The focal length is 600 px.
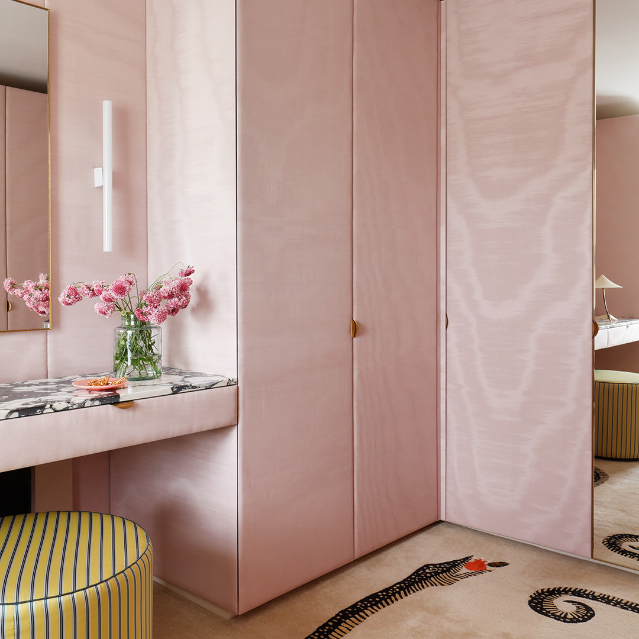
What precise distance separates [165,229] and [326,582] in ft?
4.43

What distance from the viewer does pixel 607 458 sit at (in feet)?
7.32

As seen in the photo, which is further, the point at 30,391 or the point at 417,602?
the point at 417,602

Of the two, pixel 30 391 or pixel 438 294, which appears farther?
pixel 438 294

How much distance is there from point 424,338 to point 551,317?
0.51 metres

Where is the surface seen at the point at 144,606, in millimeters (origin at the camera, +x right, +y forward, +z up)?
(-413, 1417, -679)

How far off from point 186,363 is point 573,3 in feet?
6.28

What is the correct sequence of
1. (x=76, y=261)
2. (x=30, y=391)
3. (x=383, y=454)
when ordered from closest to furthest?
(x=30, y=391) → (x=76, y=261) → (x=383, y=454)

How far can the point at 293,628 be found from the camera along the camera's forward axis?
6.00ft

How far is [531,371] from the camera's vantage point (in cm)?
236

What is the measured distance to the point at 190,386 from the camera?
1.70 meters

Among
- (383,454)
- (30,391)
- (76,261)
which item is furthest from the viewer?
(383,454)

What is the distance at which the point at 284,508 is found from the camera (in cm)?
195

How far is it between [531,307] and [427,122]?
886 mm

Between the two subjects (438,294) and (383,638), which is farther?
(438,294)

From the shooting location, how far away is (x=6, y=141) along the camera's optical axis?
1.78 meters

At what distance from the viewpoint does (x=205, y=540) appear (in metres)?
1.90

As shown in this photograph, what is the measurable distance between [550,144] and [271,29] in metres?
1.14

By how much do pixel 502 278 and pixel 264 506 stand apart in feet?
4.27

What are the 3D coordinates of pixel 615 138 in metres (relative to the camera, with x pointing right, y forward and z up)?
(1.06, 2.15, 0.65)

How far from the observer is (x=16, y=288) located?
181cm

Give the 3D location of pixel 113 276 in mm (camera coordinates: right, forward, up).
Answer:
(-704, 2047, 149)

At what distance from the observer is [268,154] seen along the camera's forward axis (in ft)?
6.14
